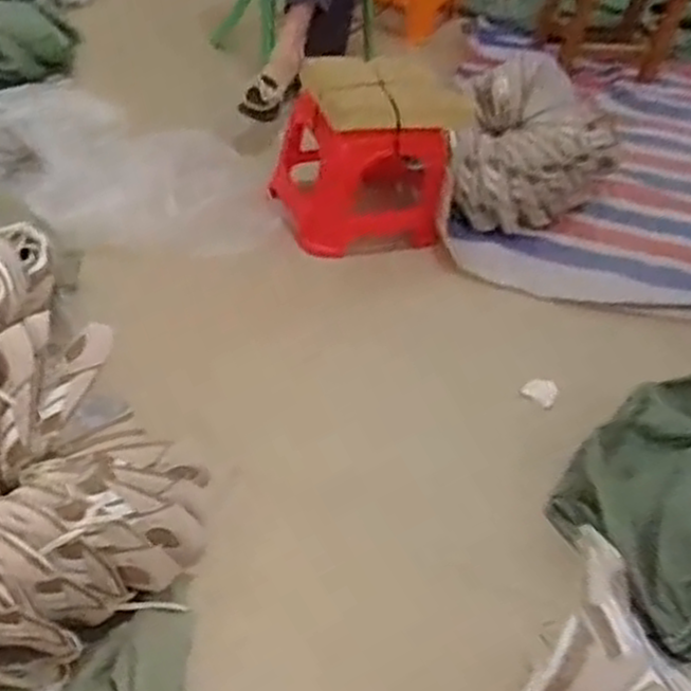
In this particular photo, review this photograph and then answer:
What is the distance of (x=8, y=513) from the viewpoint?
0.835 m

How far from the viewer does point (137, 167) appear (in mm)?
1544

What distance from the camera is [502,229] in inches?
75.49

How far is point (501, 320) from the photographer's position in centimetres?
166.3

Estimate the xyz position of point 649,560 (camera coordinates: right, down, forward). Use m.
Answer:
(0.390, 0.290, 1.137)

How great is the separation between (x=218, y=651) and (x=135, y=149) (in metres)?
1.023

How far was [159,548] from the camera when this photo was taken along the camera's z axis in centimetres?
92.6

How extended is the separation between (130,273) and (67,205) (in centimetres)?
17.7

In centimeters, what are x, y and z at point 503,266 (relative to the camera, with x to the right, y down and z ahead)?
(32.4, -16.0, 190.9)

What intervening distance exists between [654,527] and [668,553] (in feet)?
0.144

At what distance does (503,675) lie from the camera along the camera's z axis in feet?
3.534

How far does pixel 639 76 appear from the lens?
8.900 feet

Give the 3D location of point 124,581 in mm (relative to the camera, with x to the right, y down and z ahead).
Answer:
(-264, 281, 916)

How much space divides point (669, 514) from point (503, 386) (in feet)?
1.753

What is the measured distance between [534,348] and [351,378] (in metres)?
0.352

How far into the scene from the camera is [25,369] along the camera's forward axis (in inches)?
38.77

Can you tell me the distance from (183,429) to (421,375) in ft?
1.696

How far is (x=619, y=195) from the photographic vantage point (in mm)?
2196
